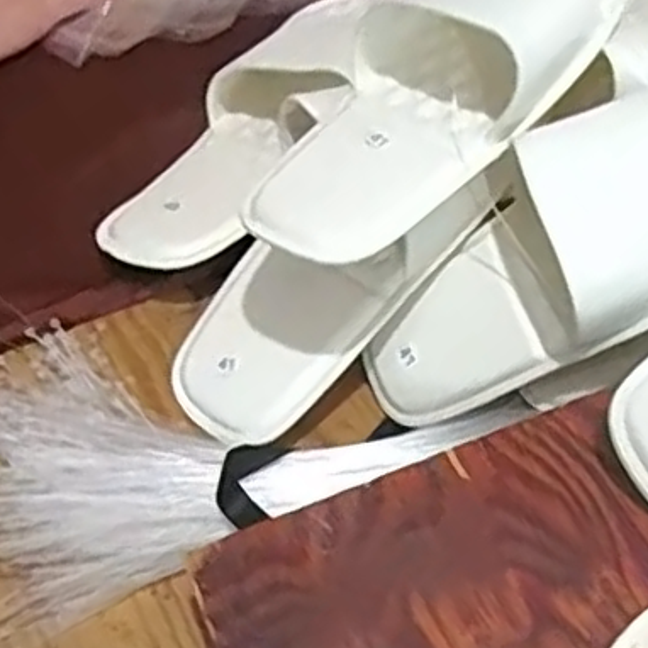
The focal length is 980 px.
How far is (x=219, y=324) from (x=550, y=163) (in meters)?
0.189

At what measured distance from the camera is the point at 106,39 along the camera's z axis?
2.316ft

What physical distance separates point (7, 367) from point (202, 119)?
215mm

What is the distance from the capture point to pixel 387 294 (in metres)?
0.497

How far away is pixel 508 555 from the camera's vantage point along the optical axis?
407mm

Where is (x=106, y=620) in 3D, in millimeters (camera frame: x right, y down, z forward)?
(-101, 138, 449)

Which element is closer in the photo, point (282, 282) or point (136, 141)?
point (282, 282)

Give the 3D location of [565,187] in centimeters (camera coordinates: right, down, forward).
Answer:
(11.2, -6.2, 45.5)

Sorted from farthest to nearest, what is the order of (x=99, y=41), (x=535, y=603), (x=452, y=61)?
(x=99, y=41) > (x=452, y=61) > (x=535, y=603)

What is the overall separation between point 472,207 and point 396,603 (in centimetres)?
21.0

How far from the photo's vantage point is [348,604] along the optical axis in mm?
398

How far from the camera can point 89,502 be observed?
459 millimetres

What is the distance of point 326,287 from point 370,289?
2.4 cm

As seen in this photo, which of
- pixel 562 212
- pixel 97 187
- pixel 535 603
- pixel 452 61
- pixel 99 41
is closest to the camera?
pixel 535 603

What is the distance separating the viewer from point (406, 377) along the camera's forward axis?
50.7cm

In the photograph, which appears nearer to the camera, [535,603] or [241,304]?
[535,603]

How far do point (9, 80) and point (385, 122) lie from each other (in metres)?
0.314

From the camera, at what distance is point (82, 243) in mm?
574

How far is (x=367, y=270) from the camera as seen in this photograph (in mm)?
505

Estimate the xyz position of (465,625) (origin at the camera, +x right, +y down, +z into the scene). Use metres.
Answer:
(0.058, 0.123, 0.387)

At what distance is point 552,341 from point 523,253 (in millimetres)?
47

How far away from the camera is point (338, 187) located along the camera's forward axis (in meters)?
0.460

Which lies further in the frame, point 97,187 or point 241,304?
point 97,187
